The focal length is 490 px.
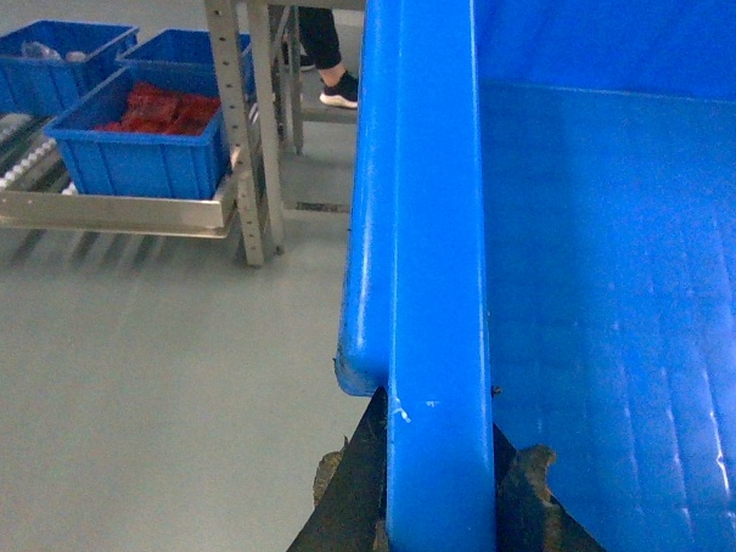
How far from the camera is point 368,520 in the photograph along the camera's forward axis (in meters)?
0.065

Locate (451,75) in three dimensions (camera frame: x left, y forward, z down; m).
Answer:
(-0.015, 0.090, -0.037)

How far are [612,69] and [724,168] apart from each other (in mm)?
85

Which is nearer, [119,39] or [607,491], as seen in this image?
[607,491]

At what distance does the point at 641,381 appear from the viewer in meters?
0.231

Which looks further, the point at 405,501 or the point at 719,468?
the point at 719,468

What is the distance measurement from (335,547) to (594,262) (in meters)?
0.232

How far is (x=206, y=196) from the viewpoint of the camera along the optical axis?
124.4 centimetres

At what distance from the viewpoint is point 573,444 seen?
21.5 centimetres

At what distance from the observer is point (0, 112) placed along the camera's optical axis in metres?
1.563

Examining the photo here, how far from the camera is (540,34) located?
267 millimetres

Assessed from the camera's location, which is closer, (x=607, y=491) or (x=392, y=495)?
(x=392, y=495)

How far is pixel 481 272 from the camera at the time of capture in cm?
7.7

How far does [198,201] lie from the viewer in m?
1.231

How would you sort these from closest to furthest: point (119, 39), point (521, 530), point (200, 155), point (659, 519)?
point (521, 530), point (659, 519), point (200, 155), point (119, 39)

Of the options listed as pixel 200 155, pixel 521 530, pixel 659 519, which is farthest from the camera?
pixel 200 155

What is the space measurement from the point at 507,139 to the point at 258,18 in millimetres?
1014

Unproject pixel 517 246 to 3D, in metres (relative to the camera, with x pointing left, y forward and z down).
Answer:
(-0.078, 0.256, -0.016)

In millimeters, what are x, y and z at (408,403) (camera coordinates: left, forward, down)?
(-6, 70, 18)

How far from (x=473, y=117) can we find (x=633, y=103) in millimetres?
258

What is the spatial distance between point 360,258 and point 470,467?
37 mm

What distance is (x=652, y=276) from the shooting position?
252 millimetres

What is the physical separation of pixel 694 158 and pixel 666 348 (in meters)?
0.117
